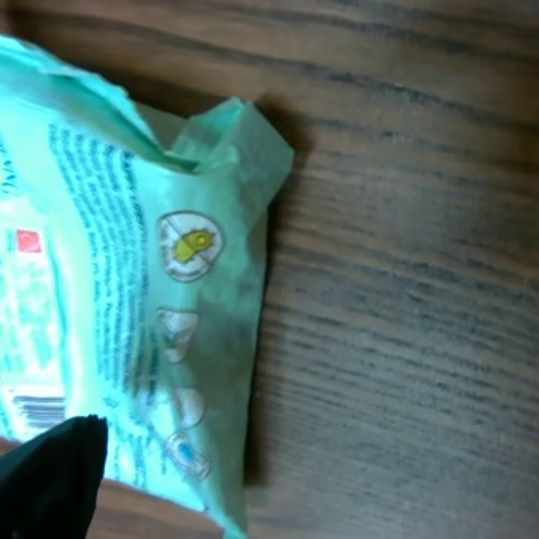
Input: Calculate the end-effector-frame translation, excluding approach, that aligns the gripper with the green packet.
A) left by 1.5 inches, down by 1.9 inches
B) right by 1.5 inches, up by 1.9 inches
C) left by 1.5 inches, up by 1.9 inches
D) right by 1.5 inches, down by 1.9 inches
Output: C) left by 1.5 inches, up by 1.9 inches
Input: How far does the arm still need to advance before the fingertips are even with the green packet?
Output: 0.3 inches
